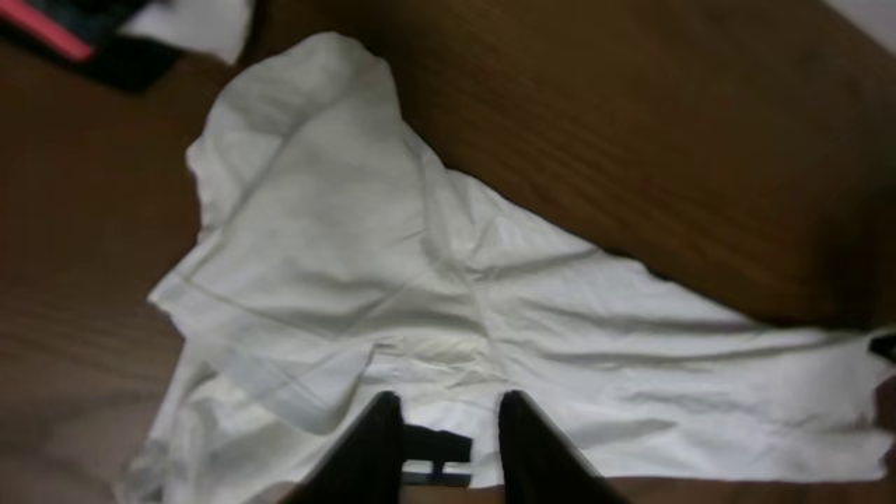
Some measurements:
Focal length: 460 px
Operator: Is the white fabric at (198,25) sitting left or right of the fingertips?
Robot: left
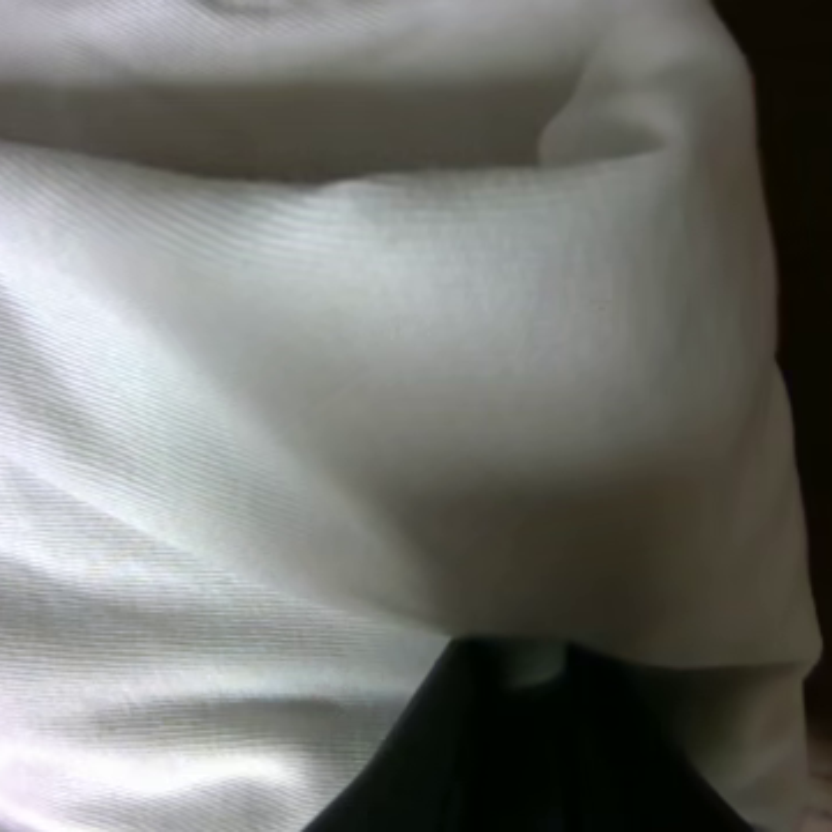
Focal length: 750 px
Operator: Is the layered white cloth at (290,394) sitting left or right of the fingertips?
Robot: left
